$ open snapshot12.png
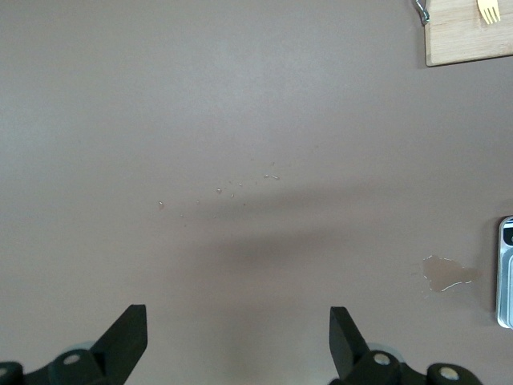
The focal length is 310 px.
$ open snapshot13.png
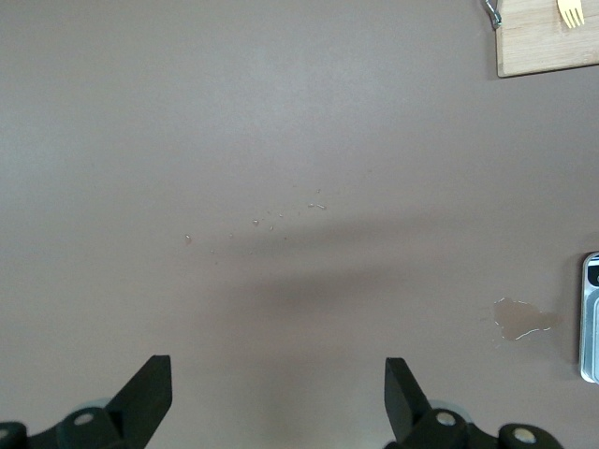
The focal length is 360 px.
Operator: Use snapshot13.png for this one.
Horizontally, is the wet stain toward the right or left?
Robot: right
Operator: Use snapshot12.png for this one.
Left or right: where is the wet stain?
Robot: right
